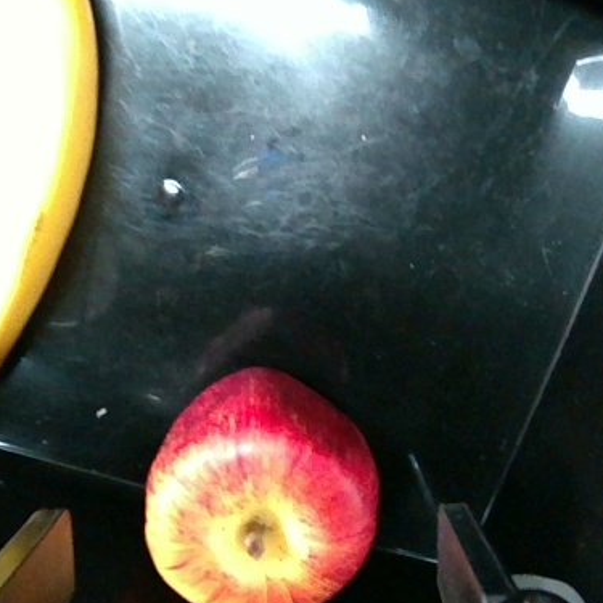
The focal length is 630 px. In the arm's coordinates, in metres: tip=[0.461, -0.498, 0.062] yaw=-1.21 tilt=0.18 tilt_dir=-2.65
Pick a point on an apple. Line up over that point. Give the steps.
Apple: at (262, 486)
Spot straight below the gripper: (259, 496)
Gap right in the image ≈ 0.000 m
Gap up in the image ≈ 0.003 m
Image right, in the arm's axes = (cos(yaw), sin(yaw)) = (cos(-1.21), sin(-1.21)) = (0.353, -0.936)
Image up, in the arm's axes = (-sin(yaw), cos(yaw)) = (0.936, 0.353)
Move = gap right · image right + gap up · image up = 0.000 · (0.353, -0.936) + 0.003 · (0.936, 0.353) = (0.003, 0.001) m
Goal = tip + move = (0.461, -0.498) + (0.003, 0.001) = (0.464, -0.497) m
Distance to move = √(0.003² + 0.001²) = 0.003 m
Lined up before the move (within 0.02 m)? 0.003 < 0.02, so yes
